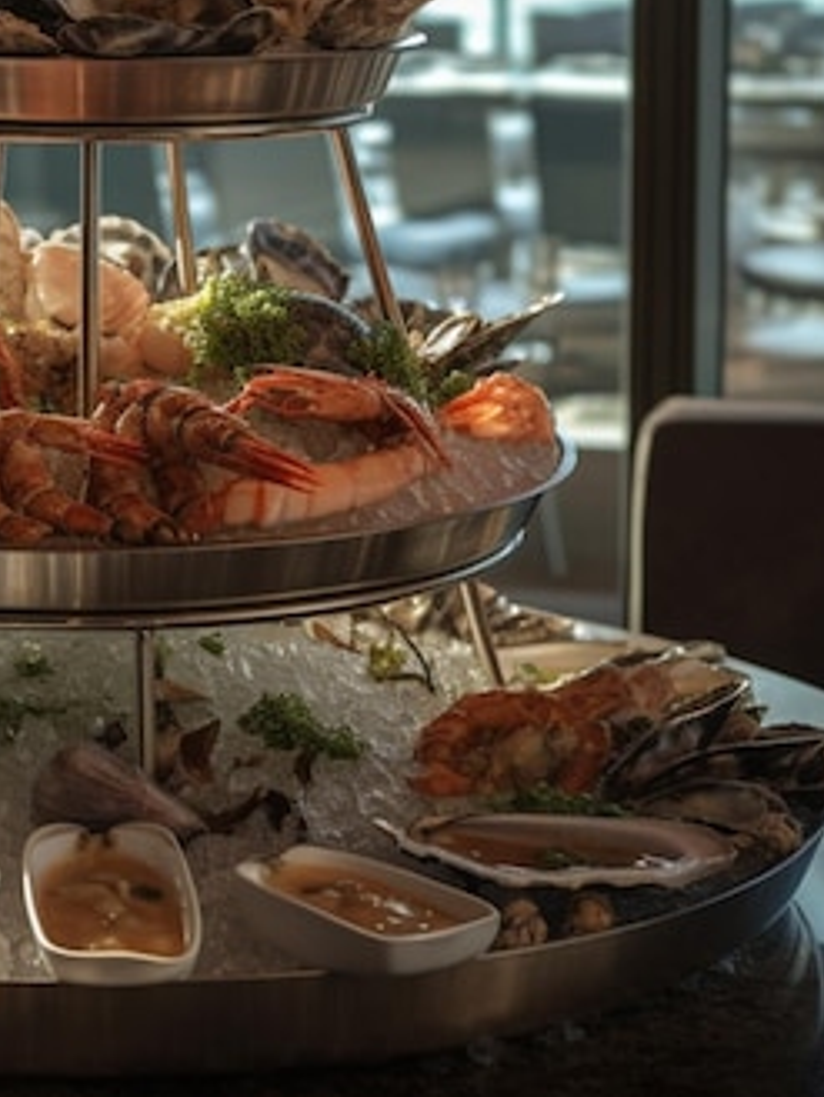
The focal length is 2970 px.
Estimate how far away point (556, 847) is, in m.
2.359
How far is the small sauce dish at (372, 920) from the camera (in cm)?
220.1
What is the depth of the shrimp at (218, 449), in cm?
225.8
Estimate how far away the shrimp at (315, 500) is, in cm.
228.1
